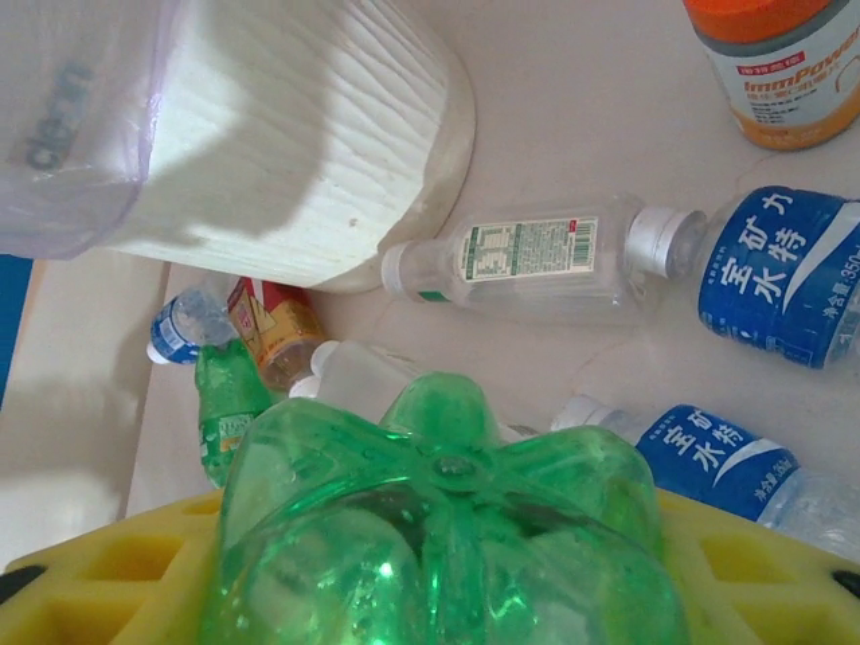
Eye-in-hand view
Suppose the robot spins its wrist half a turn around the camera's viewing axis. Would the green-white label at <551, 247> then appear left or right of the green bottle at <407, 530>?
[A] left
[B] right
A
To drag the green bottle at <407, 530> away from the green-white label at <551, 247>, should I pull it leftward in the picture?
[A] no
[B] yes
B
